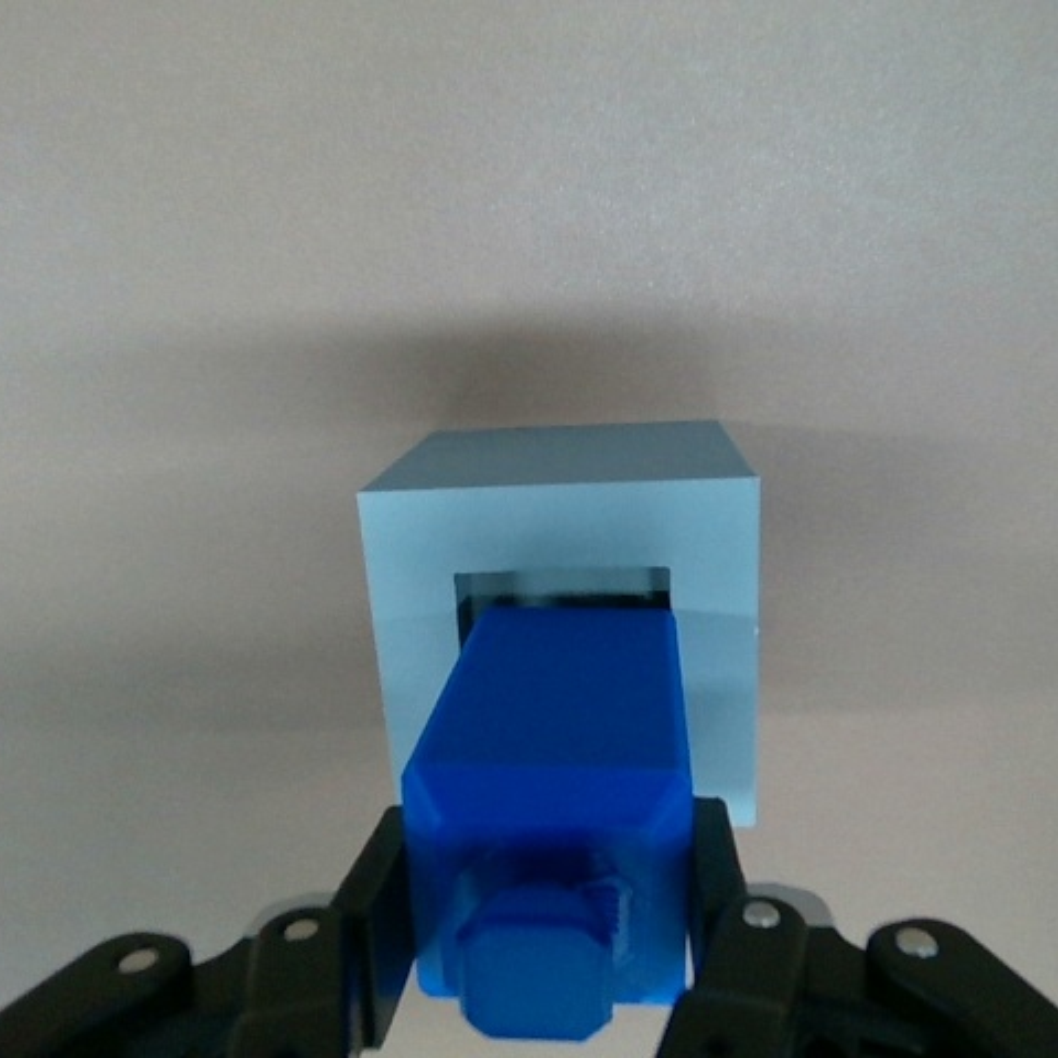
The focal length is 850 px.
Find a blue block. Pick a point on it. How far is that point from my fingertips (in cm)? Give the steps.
Where the fingertips would meet: pixel (560, 822), depth ~ 15.5 cm
Blue block: pixel (547, 781), depth ~ 13.3 cm
Ahead = object depth - fingertip depth = 13.3 - 15.5 = -2.2 cm
Right of the fingertips ~ -0.1 cm
Down from the fingertips ~ -1.4 cm
Total distance = sqrt(ahead**2 + right**2 + down**2) = sqrt((-2.2)**2 + (-0.1)**2 + (-1.4)**2) = 2.6 cm
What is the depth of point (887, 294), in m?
0.250
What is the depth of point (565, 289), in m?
0.250
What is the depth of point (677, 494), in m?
0.186
